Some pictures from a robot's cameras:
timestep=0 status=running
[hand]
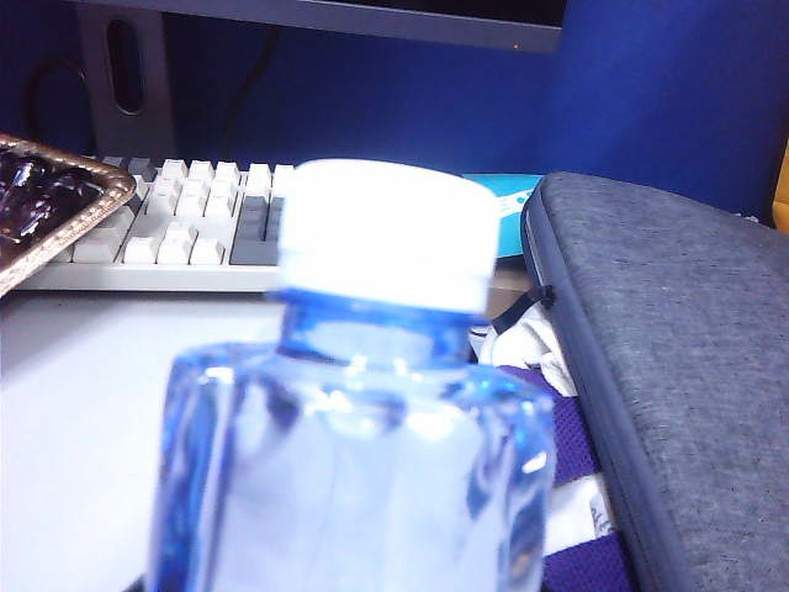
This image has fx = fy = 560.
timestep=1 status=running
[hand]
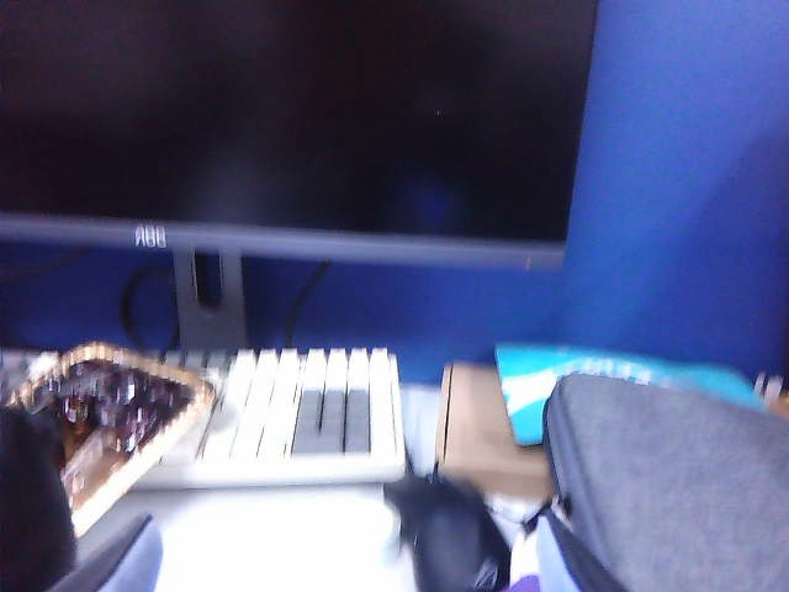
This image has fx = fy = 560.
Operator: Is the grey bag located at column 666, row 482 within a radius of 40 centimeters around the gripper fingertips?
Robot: yes
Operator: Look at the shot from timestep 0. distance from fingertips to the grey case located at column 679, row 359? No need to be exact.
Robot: It's 16 centimeters.
